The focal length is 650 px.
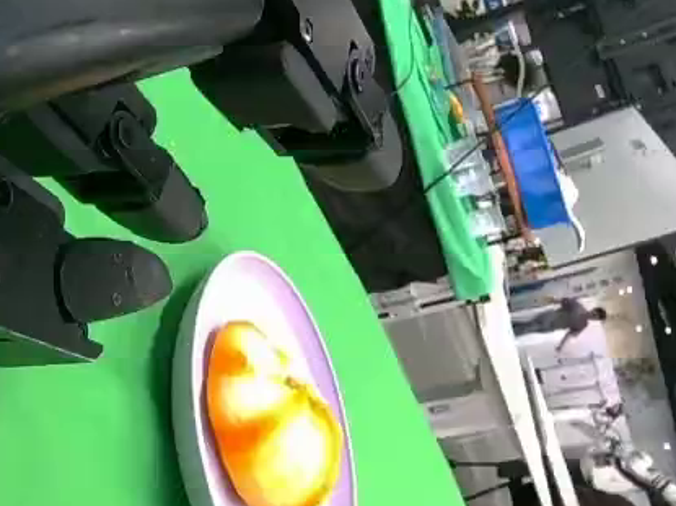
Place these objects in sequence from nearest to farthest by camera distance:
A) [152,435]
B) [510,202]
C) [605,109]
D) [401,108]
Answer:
[152,435]
[401,108]
[510,202]
[605,109]

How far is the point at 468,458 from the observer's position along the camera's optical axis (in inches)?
149.96

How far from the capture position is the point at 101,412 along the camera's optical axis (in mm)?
254

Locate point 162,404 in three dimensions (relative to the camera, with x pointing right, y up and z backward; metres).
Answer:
(-0.081, -0.070, -0.295)

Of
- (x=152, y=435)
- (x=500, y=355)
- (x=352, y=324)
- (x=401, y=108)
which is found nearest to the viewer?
(x=152, y=435)

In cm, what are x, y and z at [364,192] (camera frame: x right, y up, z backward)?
(4.3, 10.4, -110.5)

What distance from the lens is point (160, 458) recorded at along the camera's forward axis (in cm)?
28.4

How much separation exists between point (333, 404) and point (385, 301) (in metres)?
0.81

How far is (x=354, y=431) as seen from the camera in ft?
1.77

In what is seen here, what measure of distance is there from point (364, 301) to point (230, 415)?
0.39 m

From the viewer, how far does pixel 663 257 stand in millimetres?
6276

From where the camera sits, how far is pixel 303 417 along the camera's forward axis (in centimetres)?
32.5

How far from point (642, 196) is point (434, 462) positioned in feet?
3.44

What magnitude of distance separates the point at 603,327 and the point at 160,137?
6.58 metres

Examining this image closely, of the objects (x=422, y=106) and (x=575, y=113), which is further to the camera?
(x=575, y=113)

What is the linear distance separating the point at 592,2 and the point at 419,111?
175.9 centimetres

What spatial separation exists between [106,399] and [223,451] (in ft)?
0.23

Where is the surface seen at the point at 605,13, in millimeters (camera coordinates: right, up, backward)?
(985, 891, -2400)

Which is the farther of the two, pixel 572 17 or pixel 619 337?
pixel 619 337

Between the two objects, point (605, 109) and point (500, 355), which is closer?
point (500, 355)

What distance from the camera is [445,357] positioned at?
1.50 m

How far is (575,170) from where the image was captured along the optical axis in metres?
1.69

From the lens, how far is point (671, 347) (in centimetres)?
615.6
